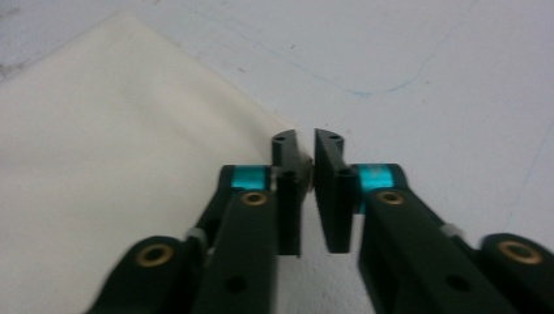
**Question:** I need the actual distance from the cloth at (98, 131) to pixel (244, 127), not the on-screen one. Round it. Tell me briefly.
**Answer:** Measured point to point, the cloth at (98, 131) and pixel (244, 127) are 8 centimetres apart.

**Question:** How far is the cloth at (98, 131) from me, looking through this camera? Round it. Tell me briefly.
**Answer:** The cloth at (98, 131) has a depth from the camera of 15 centimetres.

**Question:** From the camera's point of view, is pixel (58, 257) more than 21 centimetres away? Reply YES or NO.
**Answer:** NO

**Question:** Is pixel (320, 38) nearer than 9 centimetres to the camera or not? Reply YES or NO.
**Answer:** NO

